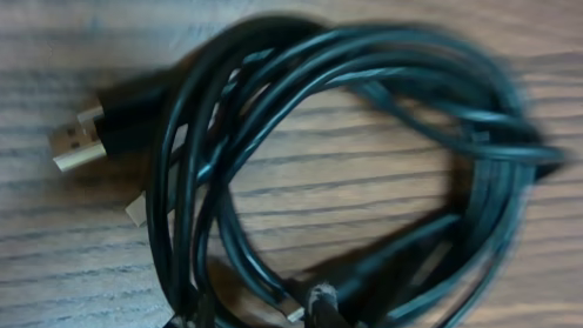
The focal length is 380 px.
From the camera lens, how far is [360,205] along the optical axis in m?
0.148

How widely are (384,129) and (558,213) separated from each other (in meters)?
0.109

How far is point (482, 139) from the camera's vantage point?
0.150 m

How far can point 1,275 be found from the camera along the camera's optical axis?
10.5 centimetres

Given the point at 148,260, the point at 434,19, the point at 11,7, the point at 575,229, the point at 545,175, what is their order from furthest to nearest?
the point at 575,229 > the point at 545,175 > the point at 434,19 > the point at 148,260 > the point at 11,7

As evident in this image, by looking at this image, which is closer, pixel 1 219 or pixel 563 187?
pixel 1 219

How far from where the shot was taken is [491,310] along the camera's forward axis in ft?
0.604

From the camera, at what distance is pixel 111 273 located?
4.58 inches

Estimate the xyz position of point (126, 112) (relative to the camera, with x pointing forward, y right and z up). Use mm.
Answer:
(110, -49, 15)

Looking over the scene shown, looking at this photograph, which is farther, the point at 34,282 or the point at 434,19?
the point at 434,19

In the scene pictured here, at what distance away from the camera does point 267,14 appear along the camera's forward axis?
0.124 m

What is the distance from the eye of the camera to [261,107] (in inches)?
4.61

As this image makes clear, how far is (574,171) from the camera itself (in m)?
0.191

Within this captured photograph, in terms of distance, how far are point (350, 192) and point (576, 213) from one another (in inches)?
5.07

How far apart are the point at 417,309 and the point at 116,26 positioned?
0.482ft

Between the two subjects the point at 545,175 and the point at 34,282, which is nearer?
the point at 34,282

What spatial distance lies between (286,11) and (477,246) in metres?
0.117

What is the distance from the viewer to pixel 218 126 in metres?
0.117

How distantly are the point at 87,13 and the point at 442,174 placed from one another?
0.140m

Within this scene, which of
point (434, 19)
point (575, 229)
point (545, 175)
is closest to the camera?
point (434, 19)

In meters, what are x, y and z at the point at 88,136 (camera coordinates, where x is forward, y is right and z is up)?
(0.106, -0.058, 0.008)

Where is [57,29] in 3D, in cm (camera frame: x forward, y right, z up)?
(10.2, -6.5, 3.7)

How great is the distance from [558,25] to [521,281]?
11.7 cm
